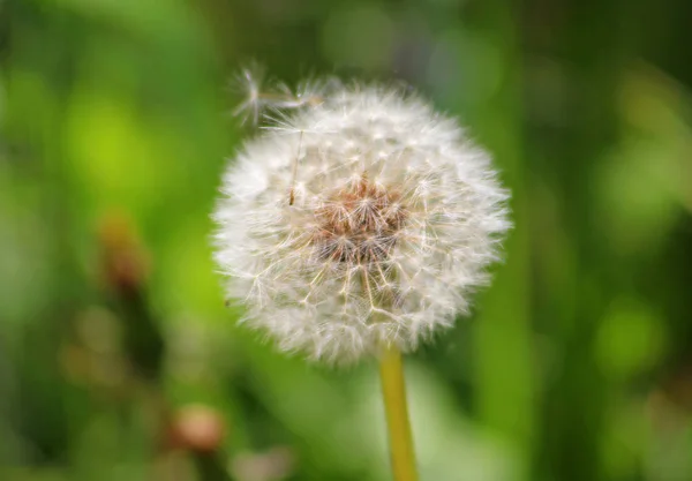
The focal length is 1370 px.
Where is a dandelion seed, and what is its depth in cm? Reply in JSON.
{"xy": [358, 222], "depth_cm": 20.1}
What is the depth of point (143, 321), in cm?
27.2
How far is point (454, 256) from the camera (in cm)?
20.7
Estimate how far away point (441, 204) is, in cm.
20.8
